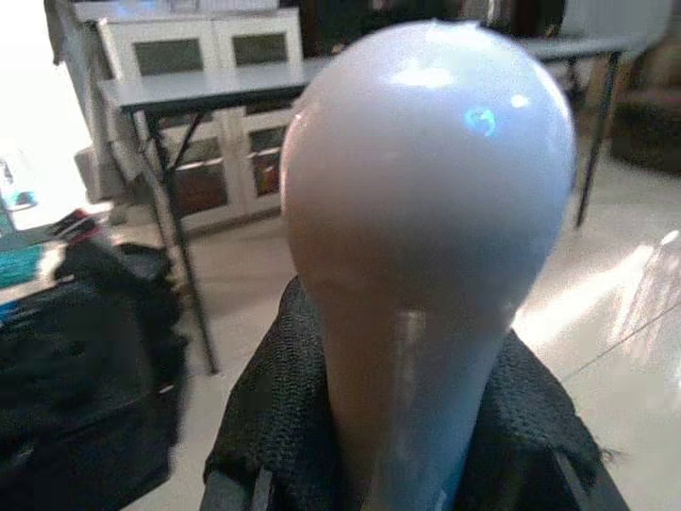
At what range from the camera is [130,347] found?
0.836 metres

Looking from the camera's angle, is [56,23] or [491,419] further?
[56,23]

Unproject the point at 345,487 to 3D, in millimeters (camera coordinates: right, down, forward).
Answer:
(0, 34, 64)

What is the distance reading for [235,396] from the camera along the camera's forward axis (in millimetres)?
62

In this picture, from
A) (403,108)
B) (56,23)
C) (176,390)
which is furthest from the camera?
(56,23)

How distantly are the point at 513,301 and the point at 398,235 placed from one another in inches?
0.77

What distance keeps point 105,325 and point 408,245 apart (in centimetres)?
97.9

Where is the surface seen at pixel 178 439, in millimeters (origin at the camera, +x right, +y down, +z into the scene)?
(-344, 376, 883)

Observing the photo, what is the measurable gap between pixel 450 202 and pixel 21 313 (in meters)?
1.100

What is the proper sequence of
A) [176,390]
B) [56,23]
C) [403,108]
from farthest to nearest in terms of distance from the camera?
[56,23]
[176,390]
[403,108]

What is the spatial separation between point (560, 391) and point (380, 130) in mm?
43

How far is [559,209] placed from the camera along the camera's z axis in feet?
0.197

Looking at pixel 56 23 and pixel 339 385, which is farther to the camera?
pixel 56 23

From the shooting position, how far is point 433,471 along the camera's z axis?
0.060m

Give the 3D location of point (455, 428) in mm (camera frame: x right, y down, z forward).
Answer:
(15, 23, 58)

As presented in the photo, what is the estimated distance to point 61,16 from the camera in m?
1.436

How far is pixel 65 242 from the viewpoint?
104.7cm

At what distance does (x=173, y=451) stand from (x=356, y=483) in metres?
0.939

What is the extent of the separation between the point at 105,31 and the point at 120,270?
779 mm

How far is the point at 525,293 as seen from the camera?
0.061 meters

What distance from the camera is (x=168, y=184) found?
32.40 inches

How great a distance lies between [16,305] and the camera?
36.00 inches
